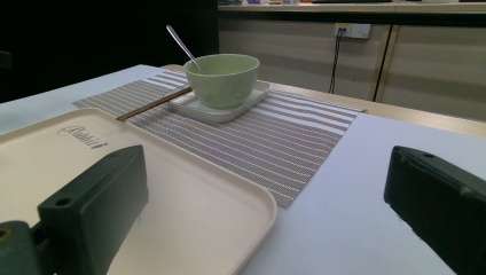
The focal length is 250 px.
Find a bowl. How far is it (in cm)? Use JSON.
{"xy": [221, 87], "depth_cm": 36.1}
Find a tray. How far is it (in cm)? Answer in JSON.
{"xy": [200, 232], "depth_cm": 20.2}
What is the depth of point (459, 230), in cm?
6.2
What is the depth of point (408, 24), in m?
1.095
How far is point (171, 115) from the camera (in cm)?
39.9
